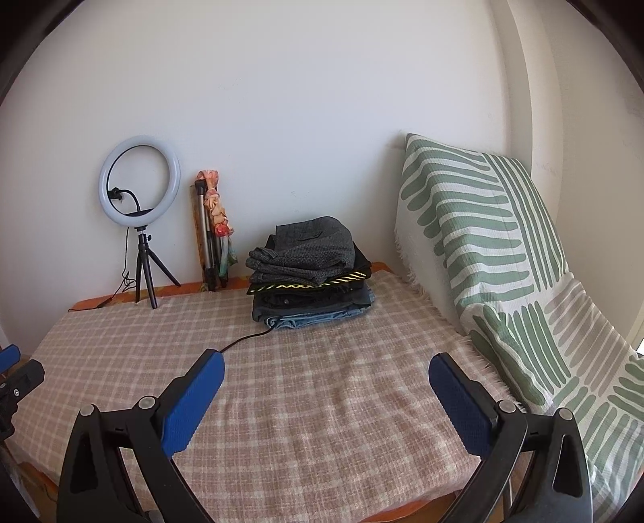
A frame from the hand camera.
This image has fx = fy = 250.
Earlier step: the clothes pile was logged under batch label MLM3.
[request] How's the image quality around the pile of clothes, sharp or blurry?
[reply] Fairly sharp, evenly lit
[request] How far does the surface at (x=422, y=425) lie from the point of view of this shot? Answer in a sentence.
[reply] Its depth is about 29.4 centimetres.
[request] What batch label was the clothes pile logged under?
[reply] Batch label MLM3
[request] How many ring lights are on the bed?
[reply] There is one ring light.
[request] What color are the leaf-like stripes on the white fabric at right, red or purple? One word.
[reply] Green
